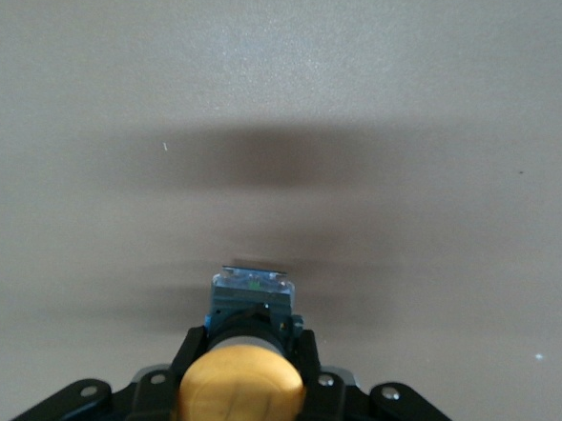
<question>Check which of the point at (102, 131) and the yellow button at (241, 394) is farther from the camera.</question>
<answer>The point at (102, 131).</answer>
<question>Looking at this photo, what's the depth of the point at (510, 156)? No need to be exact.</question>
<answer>174 millimeters.</answer>
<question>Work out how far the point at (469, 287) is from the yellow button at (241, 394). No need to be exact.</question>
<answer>137 millimeters.</answer>
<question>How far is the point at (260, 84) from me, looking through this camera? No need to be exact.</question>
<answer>169 millimeters.</answer>
